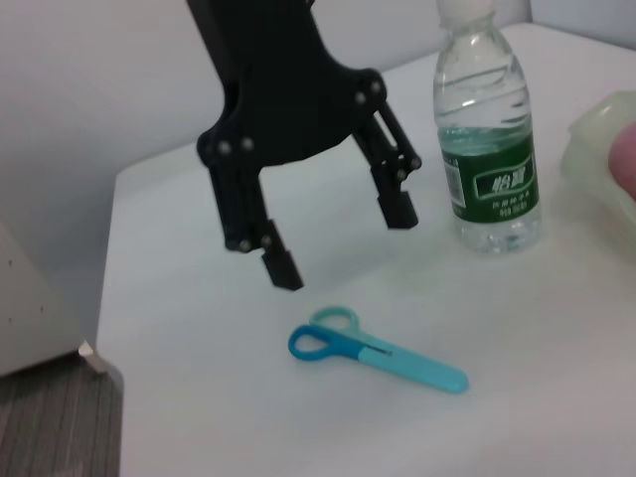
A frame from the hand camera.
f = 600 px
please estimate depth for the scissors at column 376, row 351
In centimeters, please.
About 37 cm.
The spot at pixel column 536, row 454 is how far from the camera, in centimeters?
About 29 cm.
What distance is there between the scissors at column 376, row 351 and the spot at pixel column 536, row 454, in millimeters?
About 110 mm.
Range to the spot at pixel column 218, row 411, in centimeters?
About 37 cm.
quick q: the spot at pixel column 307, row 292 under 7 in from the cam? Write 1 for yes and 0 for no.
0
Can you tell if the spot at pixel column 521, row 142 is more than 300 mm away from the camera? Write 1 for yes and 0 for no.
1
